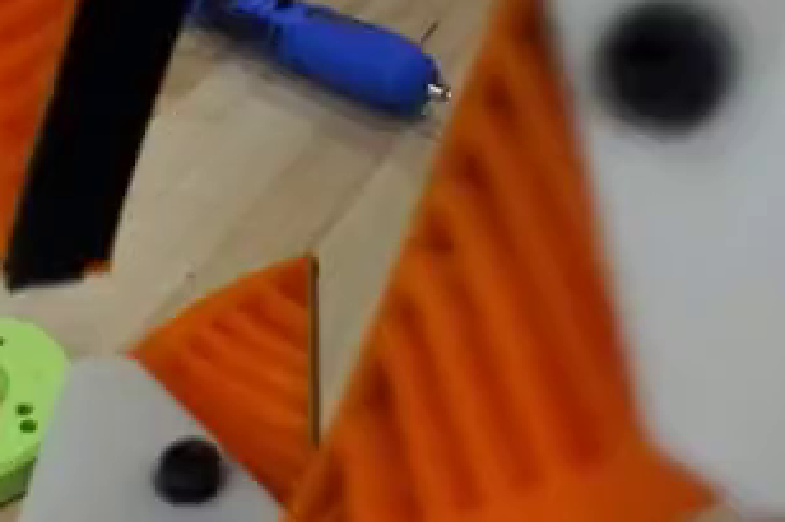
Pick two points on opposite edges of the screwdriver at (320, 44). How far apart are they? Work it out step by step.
True size: about 4.5 cm
Endpoints: (309, 78), (332, 11)
Size in pixels = sqrt((332 - 309)^2 + (78 - 11)^2) = 71 px
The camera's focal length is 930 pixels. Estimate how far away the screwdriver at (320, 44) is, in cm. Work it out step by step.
Depth = focal length * true size / size in pixels = 930 * 4.5 / 71 = 58.9 cm
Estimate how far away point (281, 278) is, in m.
0.181
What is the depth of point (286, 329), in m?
0.180
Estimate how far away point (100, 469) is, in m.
0.112
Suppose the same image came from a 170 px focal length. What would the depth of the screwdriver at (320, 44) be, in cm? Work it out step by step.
Depth = focal length * true size / size in pixels = 170 * 4.5 / 71 = 10.8 cm
